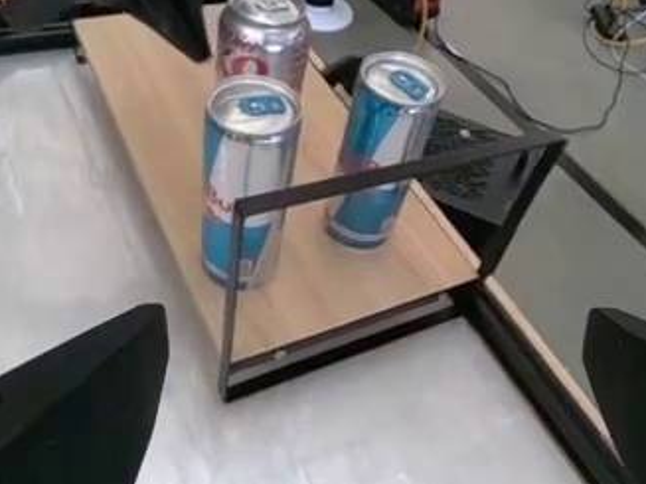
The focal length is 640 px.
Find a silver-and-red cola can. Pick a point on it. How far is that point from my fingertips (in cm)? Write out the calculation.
Where the fingertips would meet: at (383, 334), depth ≈ 10.9 cm
Silver-and-red cola can: at (265, 34), depth ≈ 39.9 cm
Forward = object depth − fingertip depth = 39.9 − 10.9 = 29.0 cm
Right of the fingertips ≈ -4.6 cm
Down from the fingertips ≈ -13.8 cm
Distance = √(forward² + right² + down²) = √(29.0² + (-4.6)² + (-13.8)²) = 32.4 cm
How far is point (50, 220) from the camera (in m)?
0.494
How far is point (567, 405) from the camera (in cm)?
44.3
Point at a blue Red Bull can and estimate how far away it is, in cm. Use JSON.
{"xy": [398, 95], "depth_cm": 38.0}
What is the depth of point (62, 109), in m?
0.584
